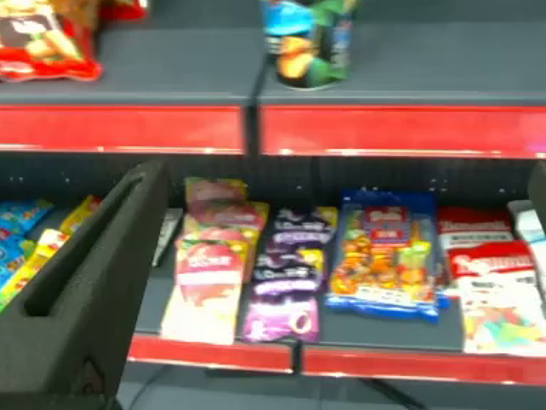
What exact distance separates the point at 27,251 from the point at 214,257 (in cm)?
36.0

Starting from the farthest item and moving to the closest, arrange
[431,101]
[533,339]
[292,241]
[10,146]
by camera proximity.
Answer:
[292,241] → [533,339] → [10,146] → [431,101]

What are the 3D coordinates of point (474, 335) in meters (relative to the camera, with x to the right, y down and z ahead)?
(0.285, 0.186, 0.640)

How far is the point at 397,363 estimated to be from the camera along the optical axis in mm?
656

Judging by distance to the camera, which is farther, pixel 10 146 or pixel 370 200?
pixel 370 200

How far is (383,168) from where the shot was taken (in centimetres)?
80.0

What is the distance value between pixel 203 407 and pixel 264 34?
2.723ft

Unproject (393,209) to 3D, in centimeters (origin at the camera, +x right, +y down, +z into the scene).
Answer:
(20.5, 0.8, 78.0)

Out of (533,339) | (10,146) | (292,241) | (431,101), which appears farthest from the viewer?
(292,241)

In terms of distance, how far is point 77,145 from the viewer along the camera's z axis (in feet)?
1.43

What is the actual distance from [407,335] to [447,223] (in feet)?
0.72

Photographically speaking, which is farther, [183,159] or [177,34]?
[183,159]

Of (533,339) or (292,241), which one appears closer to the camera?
(533,339)

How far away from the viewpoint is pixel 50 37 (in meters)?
0.45

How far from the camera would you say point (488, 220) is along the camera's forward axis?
75.4cm

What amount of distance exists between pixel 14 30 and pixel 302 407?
34.00 inches

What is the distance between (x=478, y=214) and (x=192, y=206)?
1.671 feet

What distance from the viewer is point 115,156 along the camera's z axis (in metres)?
0.89

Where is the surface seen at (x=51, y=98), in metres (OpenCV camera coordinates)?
(-0.196, -0.095, 0.432)

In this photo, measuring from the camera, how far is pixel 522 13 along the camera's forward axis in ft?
1.49

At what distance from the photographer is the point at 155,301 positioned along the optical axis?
0.77 m

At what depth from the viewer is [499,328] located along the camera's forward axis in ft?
2.08

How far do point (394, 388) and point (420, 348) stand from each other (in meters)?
0.40
